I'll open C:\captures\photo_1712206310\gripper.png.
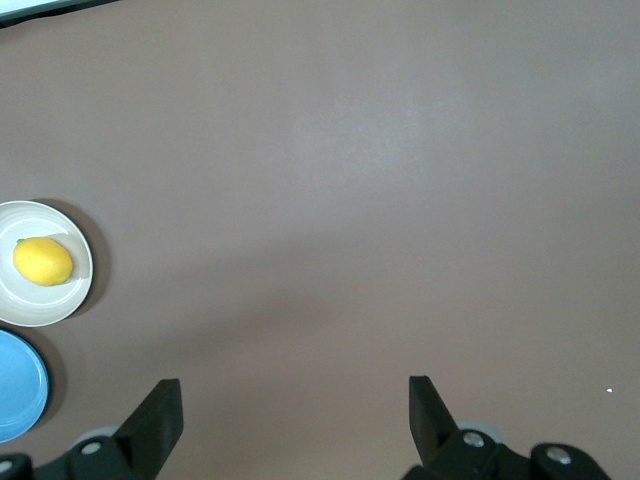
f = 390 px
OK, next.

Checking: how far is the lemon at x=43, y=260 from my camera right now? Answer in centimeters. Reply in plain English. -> The z-distance from the camera to the lemon at x=43, y=260 is 54.9cm.
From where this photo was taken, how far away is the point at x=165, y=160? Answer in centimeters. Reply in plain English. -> As far as I can tell, the point at x=165, y=160 is 59.7cm from the camera.
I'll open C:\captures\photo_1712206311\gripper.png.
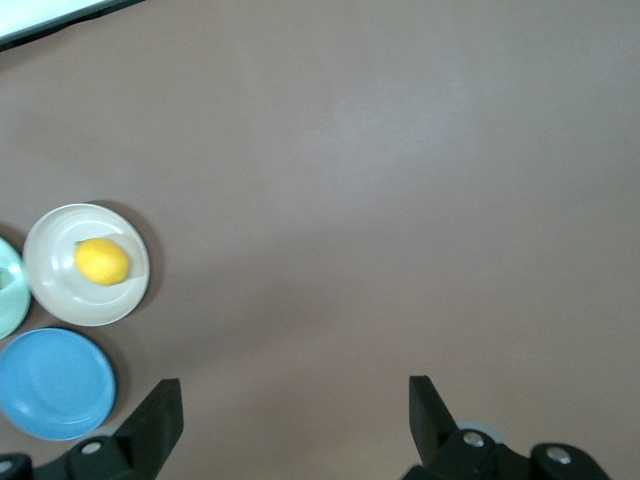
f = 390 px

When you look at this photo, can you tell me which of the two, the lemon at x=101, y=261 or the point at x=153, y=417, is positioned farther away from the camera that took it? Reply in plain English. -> As for the lemon at x=101, y=261 and the point at x=153, y=417, the farther away is the lemon at x=101, y=261.
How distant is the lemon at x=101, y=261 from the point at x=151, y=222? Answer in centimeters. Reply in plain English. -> A string stretched from the point at x=151, y=222 to the lemon at x=101, y=261 would measure 9.5cm.
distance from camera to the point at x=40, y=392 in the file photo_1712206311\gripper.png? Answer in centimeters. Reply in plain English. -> The image puts the point at x=40, y=392 in the file photo_1712206311\gripper.png at a depth of 63.4cm.
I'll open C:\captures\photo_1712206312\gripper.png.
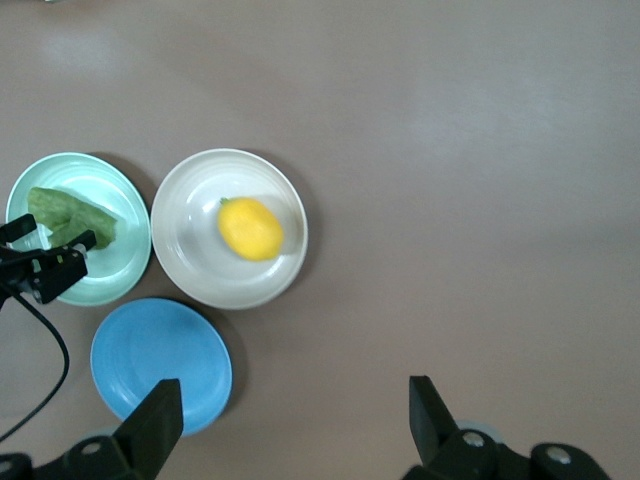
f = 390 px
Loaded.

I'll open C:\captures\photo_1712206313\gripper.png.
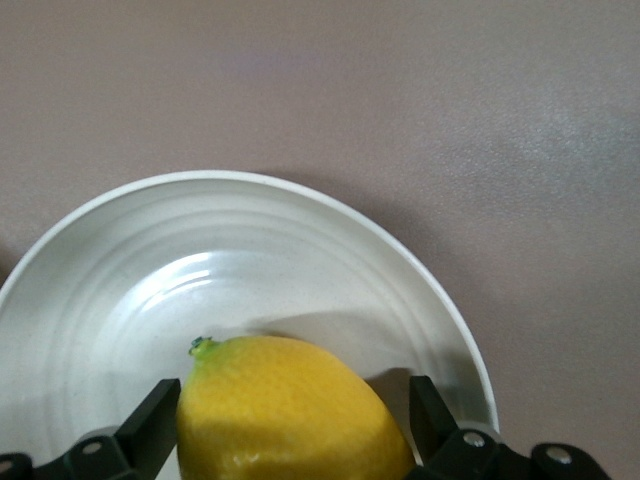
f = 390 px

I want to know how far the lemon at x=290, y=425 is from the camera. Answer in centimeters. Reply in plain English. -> The camera is separated from the lemon at x=290, y=425 by 10.4cm.
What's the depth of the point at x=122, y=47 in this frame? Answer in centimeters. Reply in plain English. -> Along the camera's viewing axis, the point at x=122, y=47 is 15.8cm out.
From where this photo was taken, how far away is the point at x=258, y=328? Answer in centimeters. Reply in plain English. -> The depth of the point at x=258, y=328 is 15.2cm.
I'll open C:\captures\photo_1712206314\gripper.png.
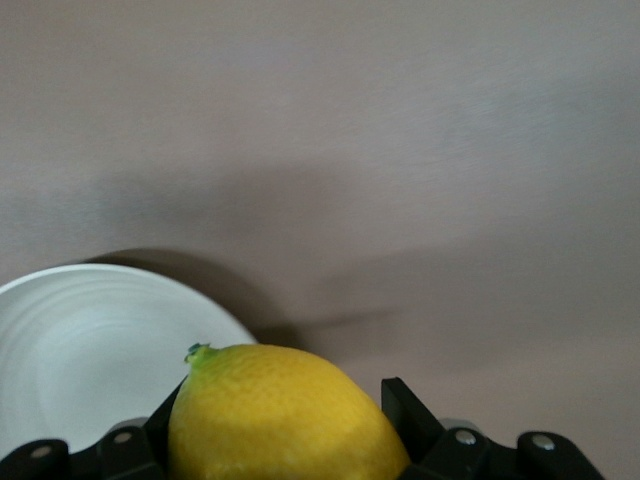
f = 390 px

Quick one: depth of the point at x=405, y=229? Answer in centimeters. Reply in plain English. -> The point at x=405, y=229 lies at roughly 20.8cm from the camera.
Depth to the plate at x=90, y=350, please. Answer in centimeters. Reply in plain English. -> Seen from the camera, the plate at x=90, y=350 lies at a depth of 21.2cm.
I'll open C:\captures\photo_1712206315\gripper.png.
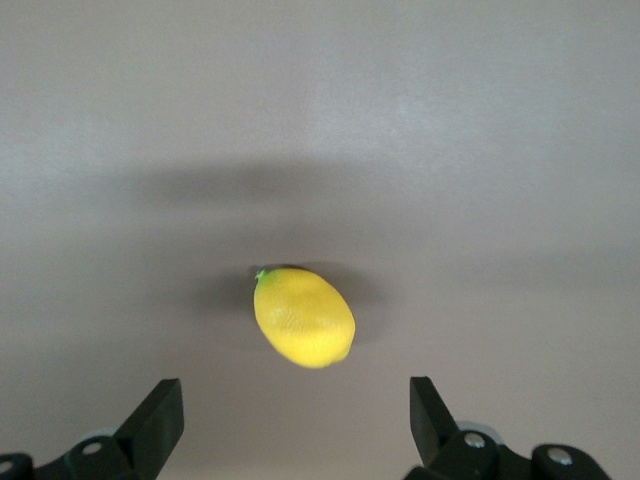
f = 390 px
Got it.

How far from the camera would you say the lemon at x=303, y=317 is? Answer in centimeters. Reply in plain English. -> The image puts the lemon at x=303, y=317 at a depth of 26.7cm.
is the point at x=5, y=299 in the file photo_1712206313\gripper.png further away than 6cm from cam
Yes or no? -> Yes.
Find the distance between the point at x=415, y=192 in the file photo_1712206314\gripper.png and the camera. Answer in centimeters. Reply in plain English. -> The estimated depth of the point at x=415, y=192 in the file photo_1712206314\gripper.png from the camera is 20.5cm.
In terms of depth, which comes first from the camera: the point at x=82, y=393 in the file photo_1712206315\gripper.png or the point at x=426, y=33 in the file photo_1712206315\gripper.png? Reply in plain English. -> Comparing the point at x=82, y=393 in the file photo_1712206315\gripper.png with the point at x=426, y=33 in the file photo_1712206315\gripper.png, the nearer to the camera is the point at x=426, y=33 in the file photo_1712206315\gripper.png.
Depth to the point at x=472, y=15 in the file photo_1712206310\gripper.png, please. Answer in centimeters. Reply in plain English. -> As far as I can tell, the point at x=472, y=15 in the file photo_1712206310\gripper.png is 57.8cm from the camera.
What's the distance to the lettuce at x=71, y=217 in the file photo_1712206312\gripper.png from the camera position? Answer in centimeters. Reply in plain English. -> The lettuce at x=71, y=217 in the file photo_1712206312\gripper.png sits 47.7cm from the camera.
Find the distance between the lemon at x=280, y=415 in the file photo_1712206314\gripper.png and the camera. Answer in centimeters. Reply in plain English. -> Measured from the camera, the lemon at x=280, y=415 in the file photo_1712206314\gripper.png is 10.2cm away.
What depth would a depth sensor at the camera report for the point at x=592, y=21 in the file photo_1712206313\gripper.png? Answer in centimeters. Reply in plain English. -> The point at x=592, y=21 in the file photo_1712206313\gripper.png appears at a camera distance of 13.6cm.
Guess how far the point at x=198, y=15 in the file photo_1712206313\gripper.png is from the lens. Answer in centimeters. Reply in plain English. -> The point at x=198, y=15 in the file photo_1712206313\gripper.png appears at a camera distance of 15.2cm.
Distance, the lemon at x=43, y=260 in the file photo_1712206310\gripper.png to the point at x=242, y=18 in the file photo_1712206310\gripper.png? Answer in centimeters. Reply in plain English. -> The vector from the lemon at x=43, y=260 in the file photo_1712206310\gripper.png to the point at x=242, y=18 in the file photo_1712206310\gripper.png has a length of 45.8cm.
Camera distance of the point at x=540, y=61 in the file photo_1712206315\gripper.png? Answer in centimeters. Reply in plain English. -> The estimated depth of the point at x=540, y=61 in the file photo_1712206315\gripper.png from the camera is 26.4cm.
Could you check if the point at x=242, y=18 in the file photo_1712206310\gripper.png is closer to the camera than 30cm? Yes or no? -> No.
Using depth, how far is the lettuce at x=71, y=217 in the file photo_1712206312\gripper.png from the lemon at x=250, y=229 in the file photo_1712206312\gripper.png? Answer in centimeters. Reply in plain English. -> The Euclidean distance from the lettuce at x=71, y=217 in the file photo_1712206312\gripper.png to the lemon at x=250, y=229 in the file photo_1712206312\gripper.png measures 23.7cm.
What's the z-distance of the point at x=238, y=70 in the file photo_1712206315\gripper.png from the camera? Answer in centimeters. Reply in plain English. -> The point at x=238, y=70 in the file photo_1712206315\gripper.png lies at roughly 27.1cm from the camera.
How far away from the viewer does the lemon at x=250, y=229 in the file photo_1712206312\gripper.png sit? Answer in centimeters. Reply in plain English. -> The camera is separated from the lemon at x=250, y=229 in the file photo_1712206312\gripper.png by 43.0cm.
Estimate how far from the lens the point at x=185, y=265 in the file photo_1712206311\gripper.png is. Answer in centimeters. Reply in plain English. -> From the lens, the point at x=185, y=265 in the file photo_1712206311\gripper.png is about 62.1cm away.
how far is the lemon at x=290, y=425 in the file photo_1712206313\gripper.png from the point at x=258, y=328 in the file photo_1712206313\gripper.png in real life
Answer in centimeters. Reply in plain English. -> Taking depth into account, the point at x=258, y=328 in the file photo_1712206313\gripper.png and the lemon at x=290, y=425 in the file photo_1712206313\gripper.png are 5.3cm apart.
